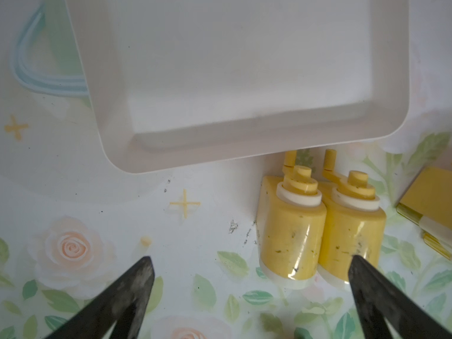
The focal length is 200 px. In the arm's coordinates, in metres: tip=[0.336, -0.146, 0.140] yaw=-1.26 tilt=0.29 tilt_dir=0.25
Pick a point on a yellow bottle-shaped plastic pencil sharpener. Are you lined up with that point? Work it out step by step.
Yellow bottle-shaped plastic pencil sharpener: pixel (292, 211)
Spot straight below the gripper: (252, 182)
Gap right in the picture ≈ 0.029 m
Gap up in the picture ≈ 0.002 m
Picture right, in the arm's axes = (cos(yaw), sin(yaw)) = (cos(-1.26), sin(-1.26)) = (0.306, -0.952)
Picture up, in the arm's axes = (-sin(yaw), cos(yaw)) = (0.952, 0.306)
Move = gap right * picture right + gap up * picture up = 0.029 * (0.306, -0.952) + 0.002 * (0.952, 0.306) = (0.011, -0.027) m
Target = tip + move = (0.336, -0.146) + (0.011, -0.027) = (0.347, -0.173) m
Distance to move = sqrt(0.011^2 + (-0.027)^2) = 0.029 m
Lined up (within 0.02 m)? 0.029 >= 0.02, so no
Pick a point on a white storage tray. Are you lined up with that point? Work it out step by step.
White storage tray: pixel (225, 70)
Spot straight below the gripper: (252, 182)
Gap right in the picture ≈ -0.026 m
Gap up in the picture ≈ 0.109 m
Picture right, in the arm's axes = (cos(yaw), sin(yaw)) = (cos(-1.26), sin(-1.26)) = (0.306, -0.952)
Picture up, in the arm's axes = (-sin(yaw), cos(yaw)) = (0.952, 0.306)
Move = gap right * picture right + gap up * picture up = -0.026 * (0.306, -0.952) + 0.109 * (0.952, 0.306) = (0.096, 0.058) m
Target = tip + move = (0.336, -0.146) + (0.096, 0.058) = (0.432, -0.088) m
Distance to move = sqrt(0.096^2 + 0.058^2) = 0.112 m
Lined up (within 0.02 m)? 0.112 >= 0.02, so no
